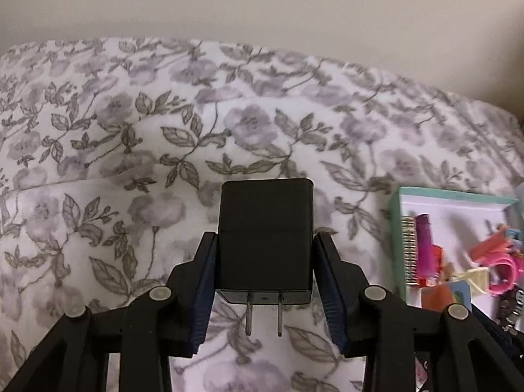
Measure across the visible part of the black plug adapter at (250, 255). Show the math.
Real size ≈ 3.5 cm
Edges: (218, 255), (310, 257)
Size in the image = √((310 − 218)² + (257 − 255)²) = 92 px
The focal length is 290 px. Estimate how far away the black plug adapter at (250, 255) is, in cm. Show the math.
Depth = focal length × real size / size in the image = 290 × 3.5 / 92 = 11.0 cm
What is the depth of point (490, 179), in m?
0.35
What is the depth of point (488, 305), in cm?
24.6
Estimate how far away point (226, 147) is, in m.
0.35
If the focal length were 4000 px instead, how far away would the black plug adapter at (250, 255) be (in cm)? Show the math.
Depth = focal length × real size / size in the image = 4000 × 3.5 / 92 = 152.2 cm
